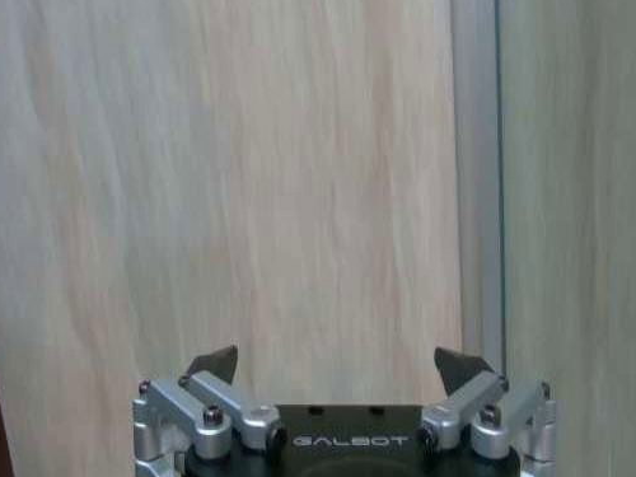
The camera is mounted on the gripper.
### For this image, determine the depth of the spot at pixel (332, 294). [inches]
~13.5 inches

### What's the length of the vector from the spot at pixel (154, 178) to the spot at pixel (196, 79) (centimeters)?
~6.6 centimeters

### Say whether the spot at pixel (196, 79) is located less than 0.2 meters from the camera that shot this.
Nope

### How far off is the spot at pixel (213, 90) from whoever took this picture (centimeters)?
~31.1 centimeters

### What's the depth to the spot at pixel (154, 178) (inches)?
~12.4 inches

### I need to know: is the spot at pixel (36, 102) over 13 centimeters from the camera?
Yep

